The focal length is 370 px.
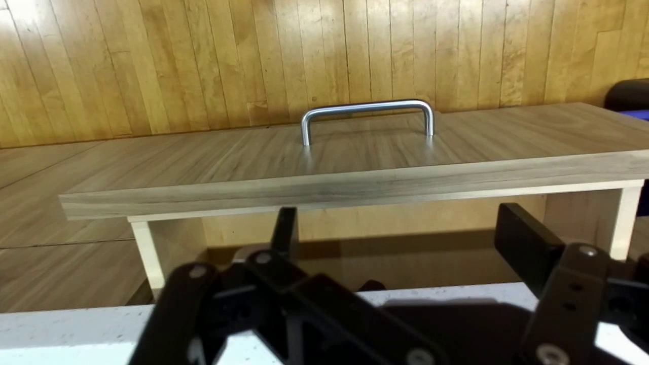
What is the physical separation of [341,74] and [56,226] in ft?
2.433

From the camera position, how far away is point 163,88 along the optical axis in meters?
1.024

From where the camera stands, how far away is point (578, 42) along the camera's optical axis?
96.1 cm

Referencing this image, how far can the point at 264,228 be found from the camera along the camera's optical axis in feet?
1.212

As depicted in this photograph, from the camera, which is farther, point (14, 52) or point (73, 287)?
point (14, 52)

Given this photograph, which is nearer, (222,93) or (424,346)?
(424,346)

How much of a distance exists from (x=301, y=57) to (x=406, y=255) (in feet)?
2.530

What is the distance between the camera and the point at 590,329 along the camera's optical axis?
0.080 metres

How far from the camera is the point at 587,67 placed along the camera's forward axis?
981 millimetres

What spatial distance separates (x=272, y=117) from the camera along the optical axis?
3.407 feet

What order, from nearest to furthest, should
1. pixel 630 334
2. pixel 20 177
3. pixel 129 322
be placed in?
pixel 630 334
pixel 129 322
pixel 20 177

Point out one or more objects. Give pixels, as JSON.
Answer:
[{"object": "pulled-out drawer", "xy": [355, 189]}, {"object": "metal handle", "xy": [369, 106]}]

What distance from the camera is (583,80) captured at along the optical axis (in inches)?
39.15

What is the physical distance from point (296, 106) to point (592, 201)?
83.0 centimetres

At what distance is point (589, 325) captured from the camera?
0.268 ft

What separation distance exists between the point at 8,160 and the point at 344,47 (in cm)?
84.5

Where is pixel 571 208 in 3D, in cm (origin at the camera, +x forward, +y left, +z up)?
(30.9, -20.3, -2.2)

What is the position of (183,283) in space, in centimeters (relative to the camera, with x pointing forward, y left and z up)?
(10.3, 3.9, -2.8)
